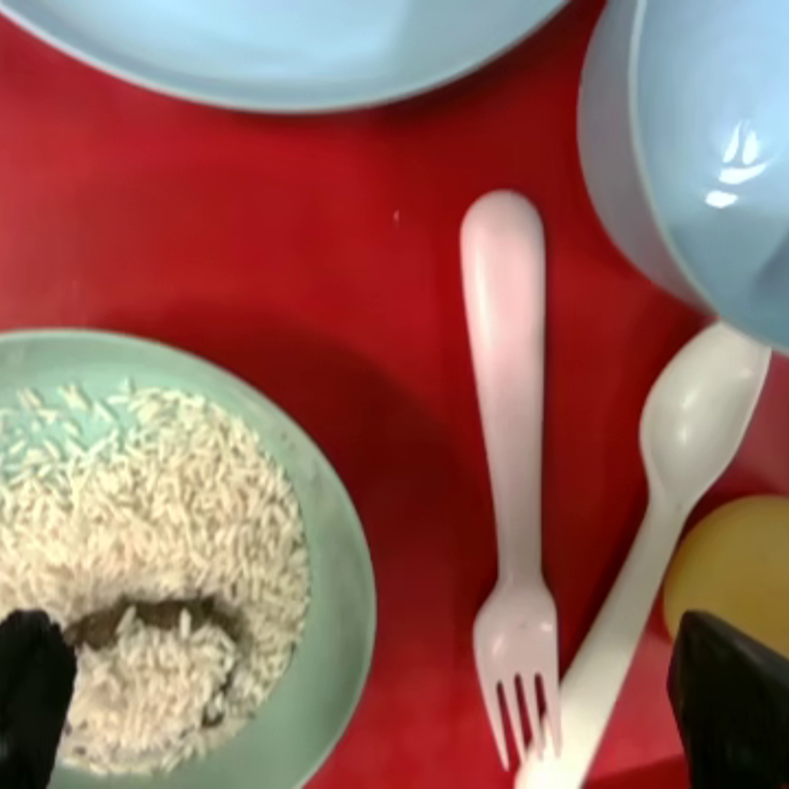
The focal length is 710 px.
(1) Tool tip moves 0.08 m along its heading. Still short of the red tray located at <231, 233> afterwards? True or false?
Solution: true
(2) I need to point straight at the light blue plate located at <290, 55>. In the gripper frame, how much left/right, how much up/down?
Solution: 1.8 cm to the left and 7.1 cm up
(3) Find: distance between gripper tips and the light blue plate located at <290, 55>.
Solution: approx. 13.2 cm
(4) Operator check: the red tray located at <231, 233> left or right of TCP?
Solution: left
